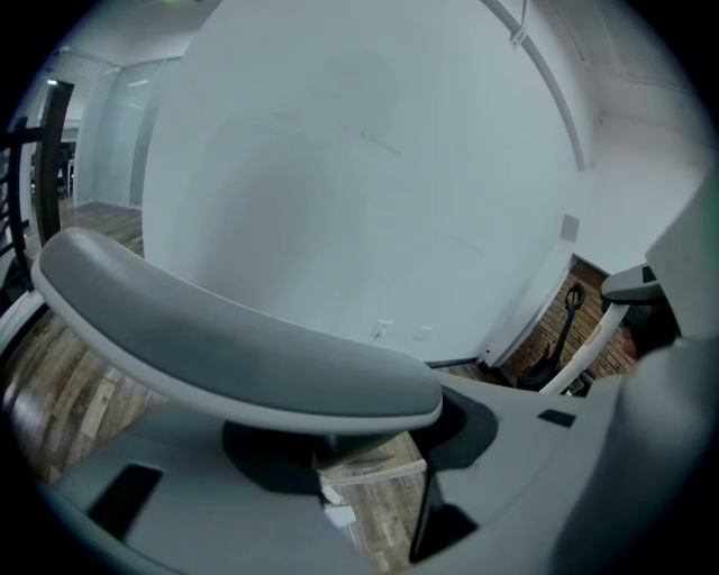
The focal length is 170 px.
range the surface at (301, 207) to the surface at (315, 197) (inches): 1.9
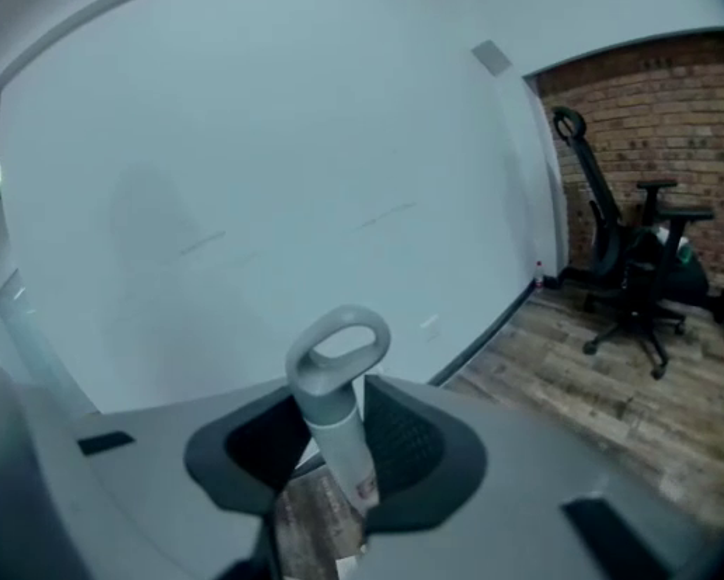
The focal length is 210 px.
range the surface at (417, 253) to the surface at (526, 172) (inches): 42.7
